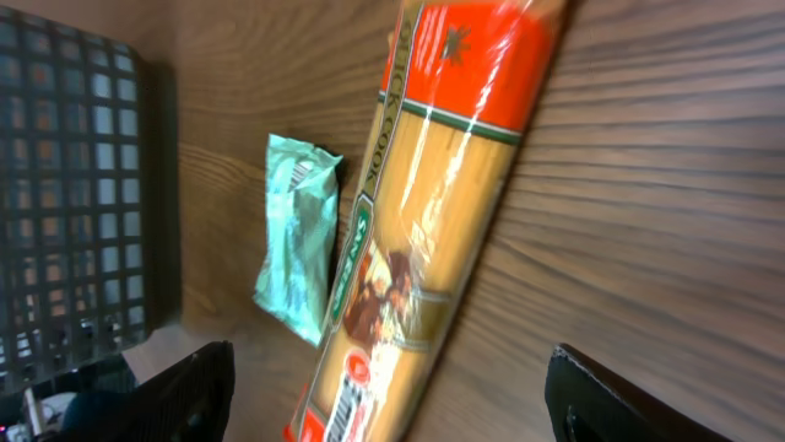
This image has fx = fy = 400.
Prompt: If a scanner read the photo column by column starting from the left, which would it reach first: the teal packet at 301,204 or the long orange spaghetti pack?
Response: the teal packet

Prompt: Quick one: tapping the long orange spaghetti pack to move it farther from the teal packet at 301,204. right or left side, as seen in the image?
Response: left

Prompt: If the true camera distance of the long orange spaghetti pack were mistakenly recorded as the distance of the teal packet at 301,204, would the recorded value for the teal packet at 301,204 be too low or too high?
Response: too low

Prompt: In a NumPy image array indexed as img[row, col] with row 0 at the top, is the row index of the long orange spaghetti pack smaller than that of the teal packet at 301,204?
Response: yes

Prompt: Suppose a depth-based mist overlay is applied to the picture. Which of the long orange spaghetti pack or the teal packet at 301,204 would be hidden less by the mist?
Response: the long orange spaghetti pack

